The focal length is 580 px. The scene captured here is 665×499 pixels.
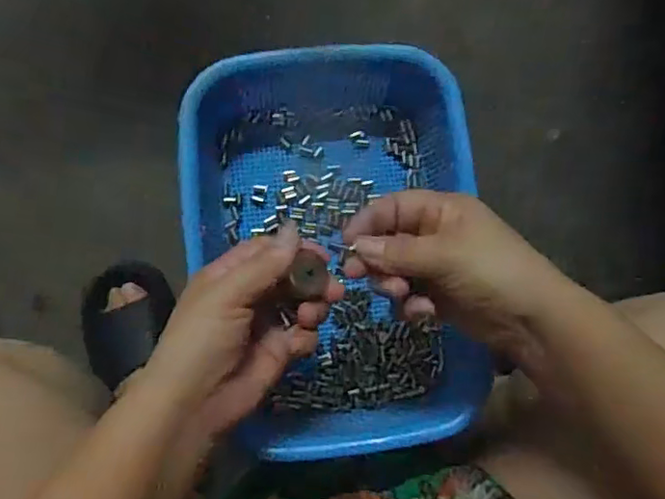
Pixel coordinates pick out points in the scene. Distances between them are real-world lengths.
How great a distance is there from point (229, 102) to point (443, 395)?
294 millimetres

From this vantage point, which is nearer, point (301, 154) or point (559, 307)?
point (559, 307)

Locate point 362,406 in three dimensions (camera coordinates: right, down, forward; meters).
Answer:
(0.025, 0.126, 0.466)

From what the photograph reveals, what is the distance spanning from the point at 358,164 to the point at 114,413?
0.27 metres

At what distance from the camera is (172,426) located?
300 millimetres

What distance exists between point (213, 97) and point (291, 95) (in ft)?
0.21

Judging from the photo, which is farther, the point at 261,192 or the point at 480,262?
the point at 261,192

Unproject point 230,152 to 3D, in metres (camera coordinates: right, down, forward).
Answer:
(-0.084, -0.080, 0.476)

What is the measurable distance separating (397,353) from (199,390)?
21.0 cm

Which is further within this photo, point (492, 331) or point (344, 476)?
point (344, 476)

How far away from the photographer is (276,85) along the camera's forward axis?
0.48 m

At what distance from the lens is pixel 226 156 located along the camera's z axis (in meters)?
0.47

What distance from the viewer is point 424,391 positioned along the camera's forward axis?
468 mm

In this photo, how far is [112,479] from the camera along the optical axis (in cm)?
29.4

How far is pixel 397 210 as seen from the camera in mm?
354

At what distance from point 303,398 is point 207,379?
17.2 centimetres

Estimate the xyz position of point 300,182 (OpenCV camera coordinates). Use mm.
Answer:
(-27, -55, 477)

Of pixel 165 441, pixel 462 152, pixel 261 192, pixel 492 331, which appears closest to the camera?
pixel 165 441

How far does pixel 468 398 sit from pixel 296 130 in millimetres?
257

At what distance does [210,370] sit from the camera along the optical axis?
30.5 cm

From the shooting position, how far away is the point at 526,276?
305 millimetres

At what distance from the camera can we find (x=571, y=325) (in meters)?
0.30

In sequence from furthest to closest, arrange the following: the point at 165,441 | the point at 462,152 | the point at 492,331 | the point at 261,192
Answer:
1. the point at 261,192
2. the point at 462,152
3. the point at 492,331
4. the point at 165,441
